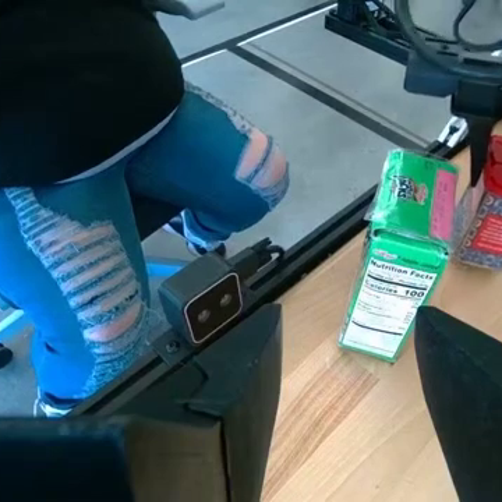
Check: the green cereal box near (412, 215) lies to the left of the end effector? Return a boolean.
False
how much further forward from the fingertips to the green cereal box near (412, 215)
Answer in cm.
13cm.
